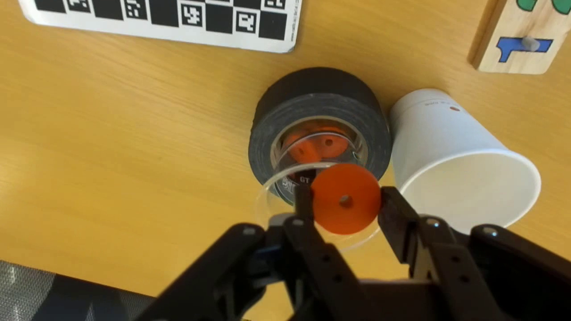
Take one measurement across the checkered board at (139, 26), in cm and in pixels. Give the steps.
Physical size ≈ 18.1 cm
Endpoints: (53, 26), (297, 26)
Size in the image = 297 - 53 = 244 px
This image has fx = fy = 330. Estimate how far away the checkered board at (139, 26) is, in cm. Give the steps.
Distance from the camera = focal length × physical size / size in the image = 330 × 18.1 / 244 = 24.5 cm
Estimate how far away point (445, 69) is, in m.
0.27
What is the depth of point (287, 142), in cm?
26.7
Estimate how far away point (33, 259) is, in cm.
47.6
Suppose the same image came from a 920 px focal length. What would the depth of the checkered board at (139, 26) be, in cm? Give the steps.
Distance from the camera = focal length × physical size / size in the image = 920 × 18.1 / 244 = 68.2 cm
